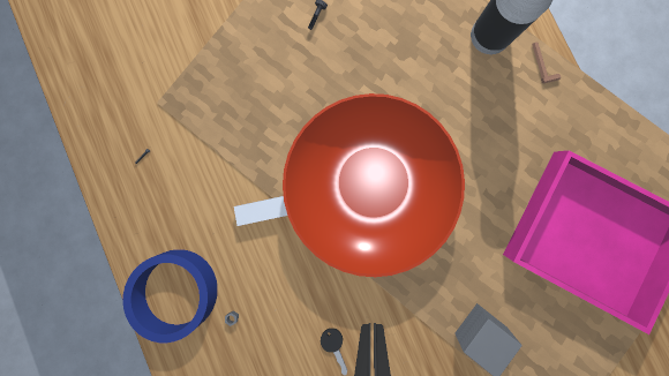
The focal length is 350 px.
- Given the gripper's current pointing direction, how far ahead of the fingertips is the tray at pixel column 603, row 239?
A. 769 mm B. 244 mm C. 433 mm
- B. 244 mm
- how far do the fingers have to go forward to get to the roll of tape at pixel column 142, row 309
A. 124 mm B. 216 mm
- B. 216 mm
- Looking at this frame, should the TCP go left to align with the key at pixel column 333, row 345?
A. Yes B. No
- A. Yes
